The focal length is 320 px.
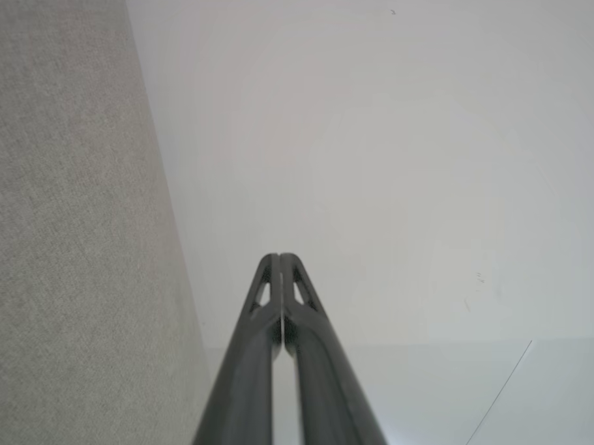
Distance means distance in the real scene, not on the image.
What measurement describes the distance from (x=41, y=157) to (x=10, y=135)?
0.077 ft

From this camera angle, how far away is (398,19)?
0.444 meters

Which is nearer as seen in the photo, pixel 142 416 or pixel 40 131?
pixel 40 131

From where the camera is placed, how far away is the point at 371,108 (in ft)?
1.659

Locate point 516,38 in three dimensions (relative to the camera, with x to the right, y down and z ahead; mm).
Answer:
(309, -260, 450)

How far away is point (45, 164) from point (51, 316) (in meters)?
0.095

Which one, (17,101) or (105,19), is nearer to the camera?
(17,101)

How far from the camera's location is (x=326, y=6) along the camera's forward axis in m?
0.436

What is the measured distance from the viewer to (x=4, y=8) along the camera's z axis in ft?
0.529

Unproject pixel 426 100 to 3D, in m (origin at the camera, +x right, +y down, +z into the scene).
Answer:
(0.198, -0.190, 0.497)

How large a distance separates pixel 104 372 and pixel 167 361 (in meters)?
0.143

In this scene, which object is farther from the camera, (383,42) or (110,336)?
(383,42)

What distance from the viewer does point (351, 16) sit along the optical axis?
0.443 m

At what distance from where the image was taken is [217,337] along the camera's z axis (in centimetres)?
83.2

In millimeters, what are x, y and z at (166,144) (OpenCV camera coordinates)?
(-228, -137, 548)

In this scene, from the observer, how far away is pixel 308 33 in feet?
1.483

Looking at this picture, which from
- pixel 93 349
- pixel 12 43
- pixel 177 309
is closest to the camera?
pixel 12 43

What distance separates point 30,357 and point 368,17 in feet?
1.705

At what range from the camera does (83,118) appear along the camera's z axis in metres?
0.229

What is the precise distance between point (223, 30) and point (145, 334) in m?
0.417

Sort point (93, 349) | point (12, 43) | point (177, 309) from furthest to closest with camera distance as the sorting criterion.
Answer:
point (177, 309) → point (93, 349) → point (12, 43)

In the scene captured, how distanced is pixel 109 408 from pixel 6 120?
227 mm

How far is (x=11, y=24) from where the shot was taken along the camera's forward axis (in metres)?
0.166
